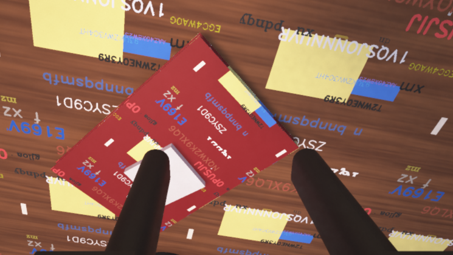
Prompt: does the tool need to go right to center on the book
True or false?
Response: false

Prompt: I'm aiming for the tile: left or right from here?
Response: left

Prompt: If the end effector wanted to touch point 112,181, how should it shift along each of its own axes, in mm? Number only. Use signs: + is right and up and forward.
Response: (-95, -94, +130)

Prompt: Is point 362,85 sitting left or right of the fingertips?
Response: right

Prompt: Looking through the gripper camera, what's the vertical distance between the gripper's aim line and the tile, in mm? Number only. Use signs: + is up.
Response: -81

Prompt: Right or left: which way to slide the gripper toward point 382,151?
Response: right

